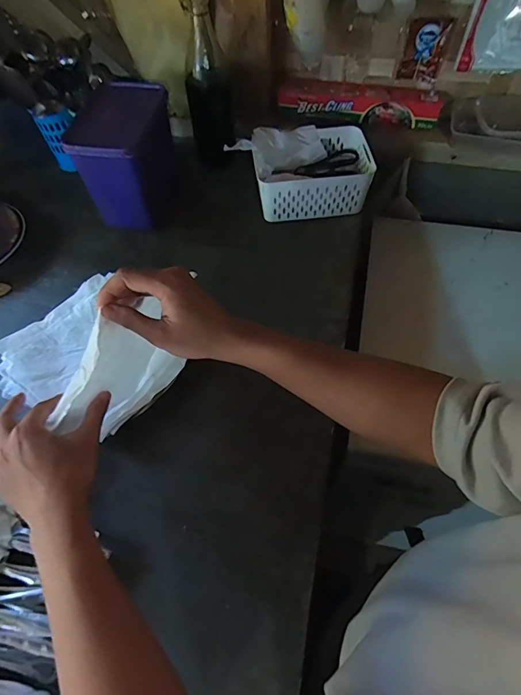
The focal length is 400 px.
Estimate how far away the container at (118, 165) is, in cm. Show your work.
Edges: (120, 81), (120, 228)
True span: about 25.9 cm
Span in pixels = 228 - 81 = 147 px
Distance = focal length * true span / span in pixels = 400 * 25.9 / 147 = 70.5 cm
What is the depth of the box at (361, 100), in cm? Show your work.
Edges: (277, 93), (441, 112)
True span: about 33.1 cm
Span in pixels = sqrt((441 - 277)^2 + (112 - 93)^2) = 165 px
Distance = focal length * true span / span in pixels = 400 * 33.1 / 165 = 80.2 cm
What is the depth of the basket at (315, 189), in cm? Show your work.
Edges: (254, 170), (376, 170)
True span: about 22.7 cm
Span in pixels = 376 - 254 = 122 px
Distance = focal length * true span / span in pixels = 400 * 22.7 / 122 = 74.4 cm
